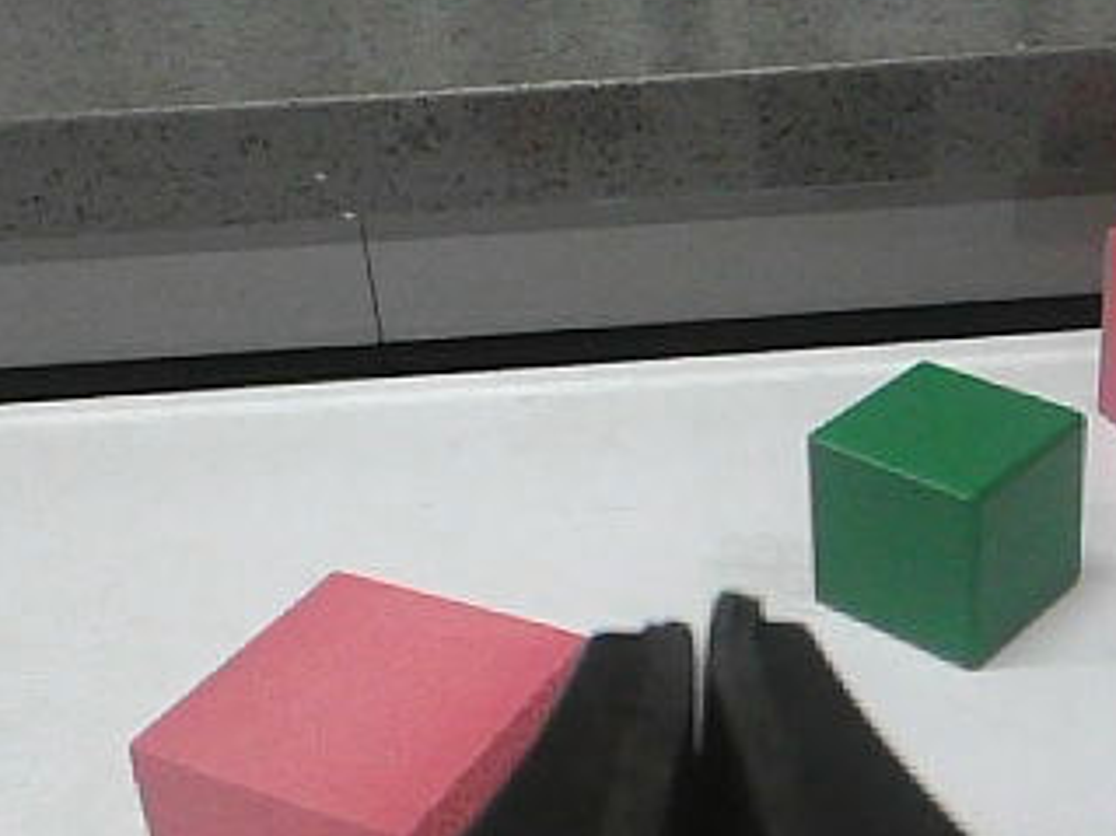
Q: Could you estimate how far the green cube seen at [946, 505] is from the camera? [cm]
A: 38.1
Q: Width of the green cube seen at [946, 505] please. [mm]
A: 63
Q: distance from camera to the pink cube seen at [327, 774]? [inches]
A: 11.6
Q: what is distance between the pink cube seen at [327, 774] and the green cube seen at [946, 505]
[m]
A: 0.152
